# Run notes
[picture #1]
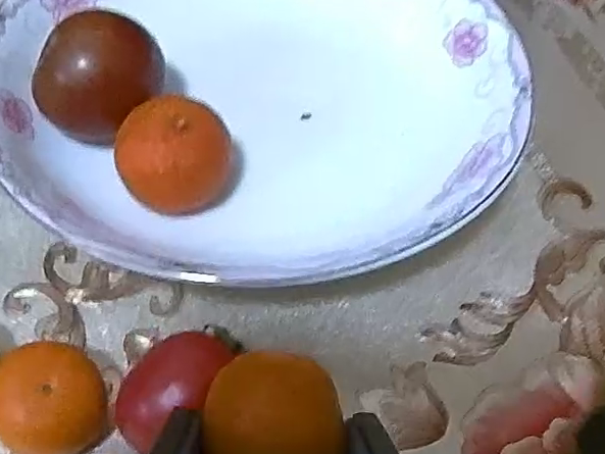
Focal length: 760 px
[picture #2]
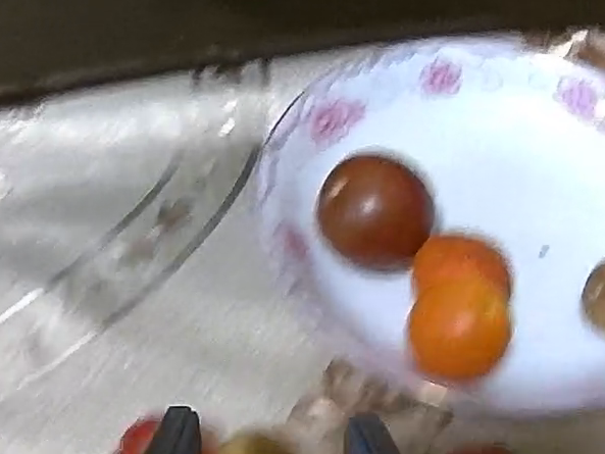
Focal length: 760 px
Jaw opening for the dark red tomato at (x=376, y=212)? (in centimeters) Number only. 3.9
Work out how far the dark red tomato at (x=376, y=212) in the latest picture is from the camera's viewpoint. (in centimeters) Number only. 24.9
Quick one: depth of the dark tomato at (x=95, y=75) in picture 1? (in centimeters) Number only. 21.5
